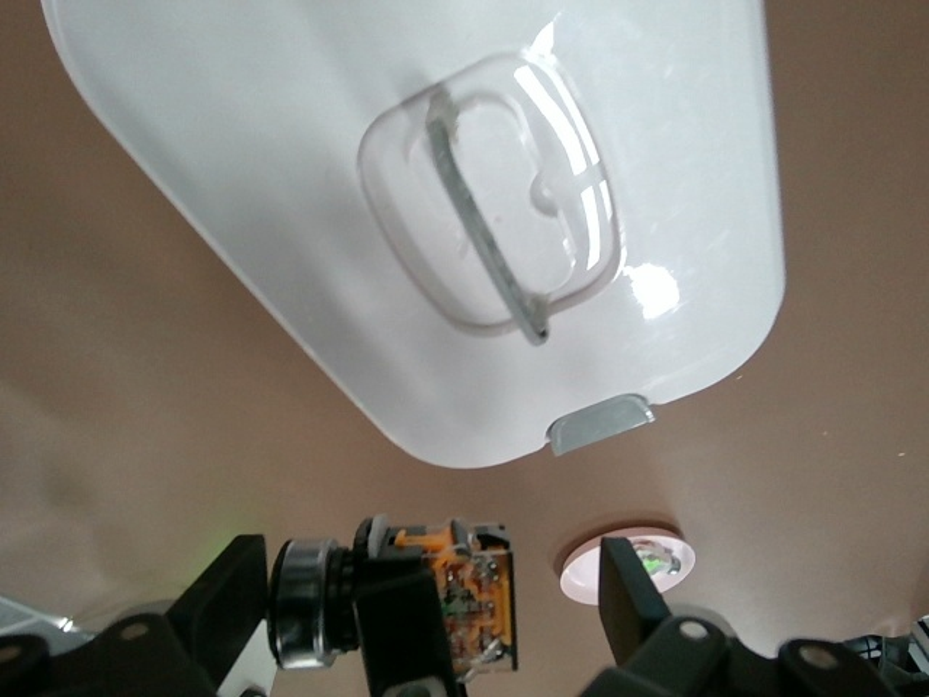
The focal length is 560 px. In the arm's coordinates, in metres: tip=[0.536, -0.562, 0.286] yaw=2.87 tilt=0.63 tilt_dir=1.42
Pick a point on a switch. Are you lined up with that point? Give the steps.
Switch: at (472, 590)
Spot straight below the gripper: (433, 567)
Gap right in the image ~ 0.010 m
Gap up in the image ~ -0.007 m
Image right, in the arm's axes = (cos(yaw), sin(yaw)) = (cos(2.87), sin(2.87)) = (-0.963, 0.268)
Image up, in the arm's axes = (-sin(yaw), cos(yaw)) = (-0.268, -0.963)
Move = gap right * image right + gap up * image up = 0.010 * (-0.963, 0.268) + (-0.007) * (-0.268, -0.963) = (-0.008, 0.009) m
New position = tip + move = (0.536, -0.562) + (-0.008, 0.009) = (0.528, -0.553) m
Distance to move = sqrt((-0.008)**2 + 0.009**2) = 0.012 m
Lined up (within 0.02 m)? 0.012 < 0.02, so yes
